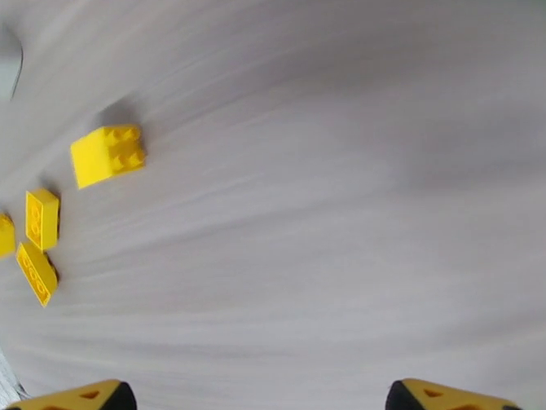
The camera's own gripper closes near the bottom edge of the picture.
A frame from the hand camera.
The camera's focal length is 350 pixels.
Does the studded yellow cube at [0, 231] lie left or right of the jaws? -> Left.
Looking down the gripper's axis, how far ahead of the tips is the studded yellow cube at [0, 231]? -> About 0.211 meters.
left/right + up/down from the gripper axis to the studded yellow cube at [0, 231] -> 0.307 meters to the left, 0.051 meters down.
